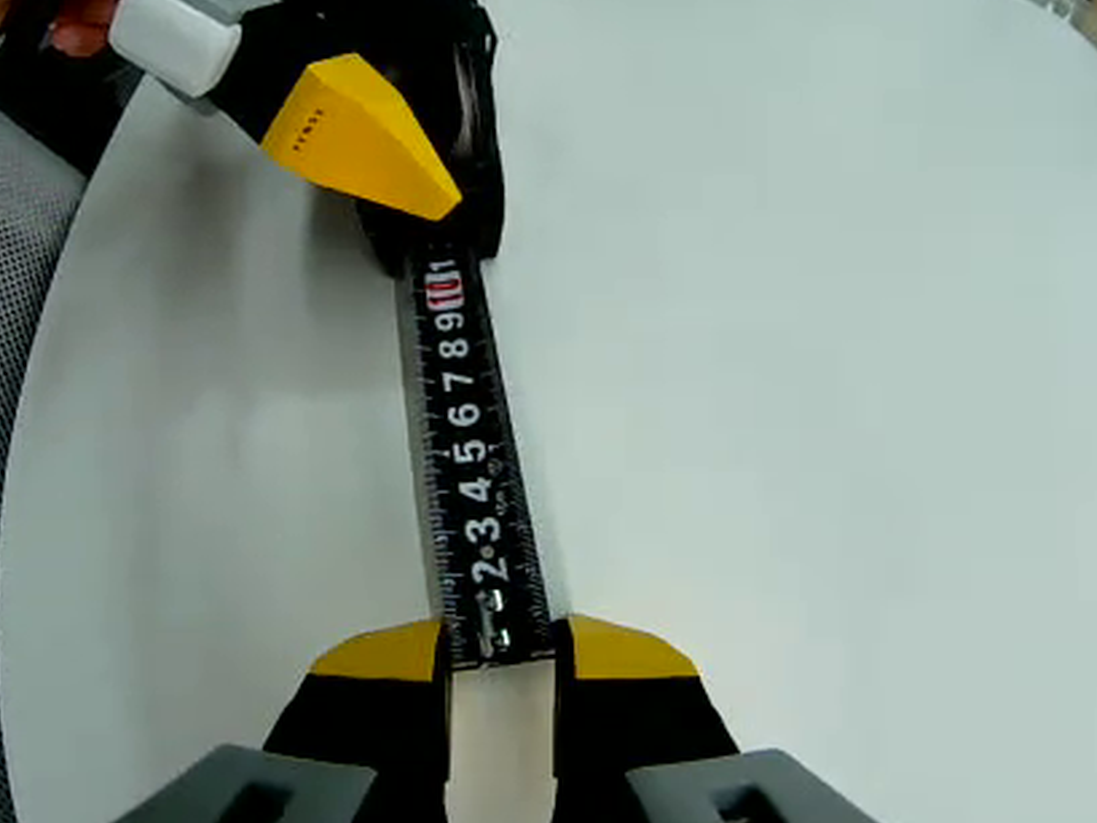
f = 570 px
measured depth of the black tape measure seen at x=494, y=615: 10.6cm.
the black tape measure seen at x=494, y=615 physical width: 2.2cm.
